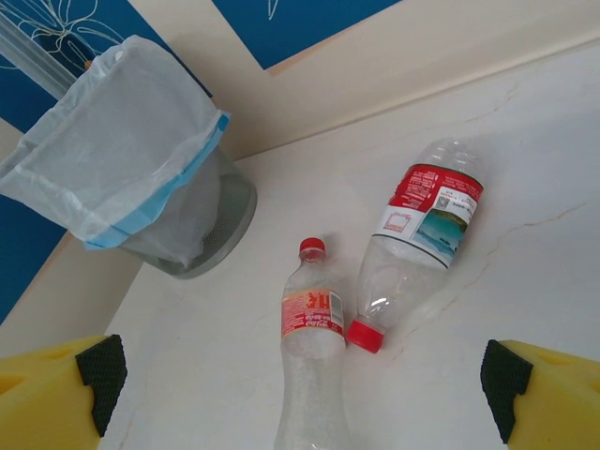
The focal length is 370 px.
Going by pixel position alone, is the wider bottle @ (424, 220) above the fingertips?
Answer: Yes.
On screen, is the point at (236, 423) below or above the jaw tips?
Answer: The point at (236, 423) appears below the jaw tips in the photo.
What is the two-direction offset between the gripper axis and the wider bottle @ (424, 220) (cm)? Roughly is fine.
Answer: Shift 11 cm to the right and 8 cm down.
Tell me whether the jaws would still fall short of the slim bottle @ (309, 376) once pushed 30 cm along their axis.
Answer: no
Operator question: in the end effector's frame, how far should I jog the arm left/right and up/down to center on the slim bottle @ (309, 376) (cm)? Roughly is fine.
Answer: To line the gripper up with the slim bottle @ (309, 376) in its own frame, it should move 1 cm to the right and 19 cm down.
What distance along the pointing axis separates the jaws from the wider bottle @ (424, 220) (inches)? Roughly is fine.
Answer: 9 in.
